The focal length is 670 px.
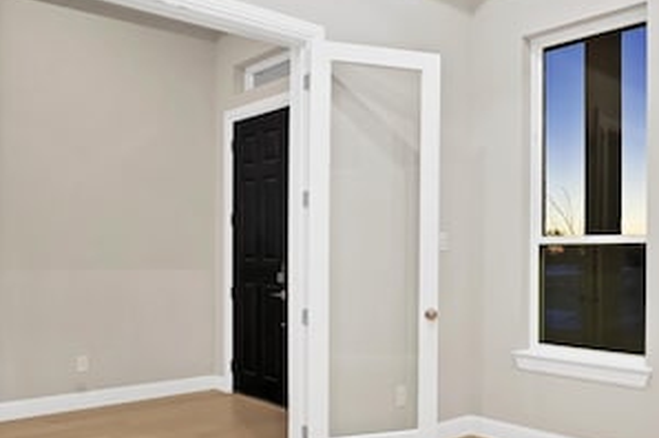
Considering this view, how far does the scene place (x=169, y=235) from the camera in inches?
246

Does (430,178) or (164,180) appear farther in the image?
(164,180)

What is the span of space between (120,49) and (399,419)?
4.05 metres

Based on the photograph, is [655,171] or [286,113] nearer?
[655,171]

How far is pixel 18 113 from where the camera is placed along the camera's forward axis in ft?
18.3

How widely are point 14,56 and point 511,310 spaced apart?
4.21 meters

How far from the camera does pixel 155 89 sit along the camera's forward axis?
6.24 metres

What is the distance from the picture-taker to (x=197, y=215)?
6.43 metres

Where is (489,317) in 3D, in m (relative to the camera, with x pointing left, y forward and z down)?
(-1.09, 4.37, 0.67)

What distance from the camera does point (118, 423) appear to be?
16.6ft

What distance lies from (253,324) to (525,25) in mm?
3355

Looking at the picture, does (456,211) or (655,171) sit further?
(456,211)

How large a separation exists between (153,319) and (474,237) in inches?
121

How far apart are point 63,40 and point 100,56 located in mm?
296

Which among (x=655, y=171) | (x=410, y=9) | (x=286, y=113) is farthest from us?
(x=286, y=113)

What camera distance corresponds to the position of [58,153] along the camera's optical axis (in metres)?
5.74

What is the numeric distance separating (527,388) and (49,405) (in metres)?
3.69

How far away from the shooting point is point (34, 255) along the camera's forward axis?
5.57m

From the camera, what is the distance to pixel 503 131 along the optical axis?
4330mm

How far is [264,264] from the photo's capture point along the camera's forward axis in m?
5.81

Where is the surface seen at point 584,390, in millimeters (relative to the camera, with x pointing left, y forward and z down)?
(-1507, 3695, 1010)

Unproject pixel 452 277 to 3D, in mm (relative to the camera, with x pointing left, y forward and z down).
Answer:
(-830, 4351, 395)

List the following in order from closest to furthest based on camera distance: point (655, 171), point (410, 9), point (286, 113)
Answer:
point (655, 171)
point (410, 9)
point (286, 113)
